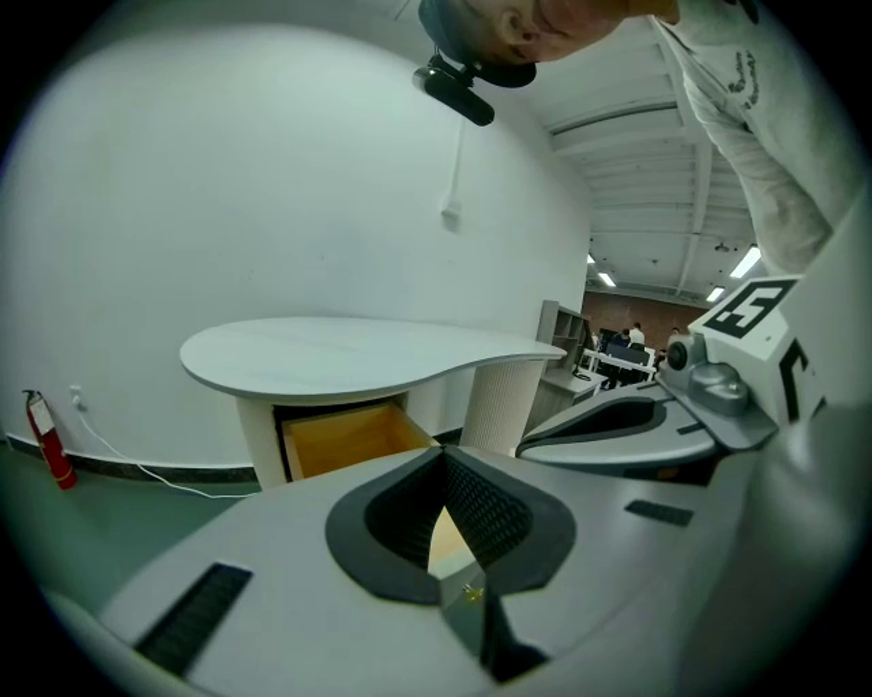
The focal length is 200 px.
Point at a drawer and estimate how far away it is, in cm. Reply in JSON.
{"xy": [348, 440], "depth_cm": 37.3}
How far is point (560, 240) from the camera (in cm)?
150.7
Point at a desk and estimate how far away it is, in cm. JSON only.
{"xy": [354, 349], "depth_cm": 35.4}
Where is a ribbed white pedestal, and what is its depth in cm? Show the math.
Position in the image: (502, 395)
Endpoints: (470, 393), (530, 409)
Size in the image = sqrt((530 - 470)^2 + (409 - 393)^2) = 62 px
Actual size: about 27.2 cm
Depth = focal length * actual size / size in the image = 200 * 27.2 / 62 = 87.7 cm
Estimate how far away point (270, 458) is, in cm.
25.9
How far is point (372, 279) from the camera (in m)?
0.780
